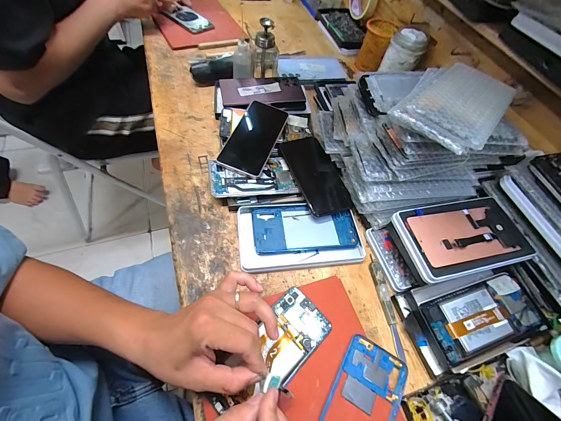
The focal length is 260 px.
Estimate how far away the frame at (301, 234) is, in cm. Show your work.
Edges: (238, 240), (358, 230)
Real size parallel to the image plane ≈ 18.1 cm
Size in pixels = √((358 − 238)² + (240 − 230)²) = 120 px
Depth = focal length × real size ÷ size in pixels = 260 × 18.1 ÷ 120 = 39.2 cm
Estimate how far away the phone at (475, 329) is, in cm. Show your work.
Edges: (438, 357), (540, 314)
Real size parallel to the image plane ≈ 14.7 cm
Size in pixels = √((540 − 438)² + (357 − 314)²) = 111 px
Depth = focal length × real size ÷ size in pixels = 260 × 14.7 ÷ 111 = 34.4 cm
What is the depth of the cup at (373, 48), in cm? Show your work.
Edges: (381, 18), (365, 72)
Real size parallel to the image plane ≈ 13.7 cm
Size in pixels = √((381 − 365)² + (72 − 18)²) = 56 px
Depth = focal length × real size ÷ size in pixels = 260 × 13.7 ÷ 56 = 63.6 cm
